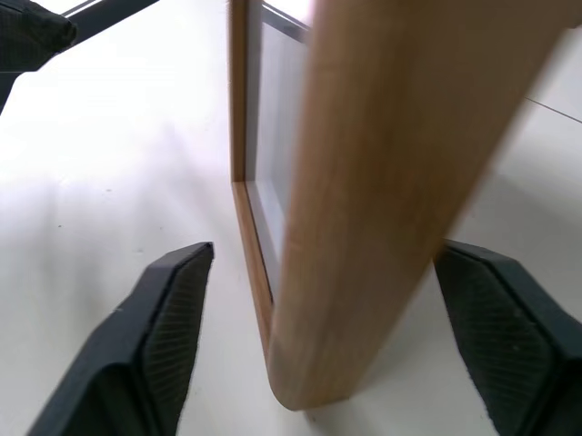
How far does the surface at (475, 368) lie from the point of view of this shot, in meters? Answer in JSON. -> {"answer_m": 0.08}
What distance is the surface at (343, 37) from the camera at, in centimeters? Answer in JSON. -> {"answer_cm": 6}
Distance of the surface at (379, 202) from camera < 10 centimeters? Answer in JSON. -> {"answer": true}
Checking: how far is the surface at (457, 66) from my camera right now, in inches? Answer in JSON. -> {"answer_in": 2}
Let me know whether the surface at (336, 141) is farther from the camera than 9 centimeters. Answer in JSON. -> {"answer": false}
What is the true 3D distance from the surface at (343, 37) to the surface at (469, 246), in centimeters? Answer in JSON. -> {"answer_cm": 6}
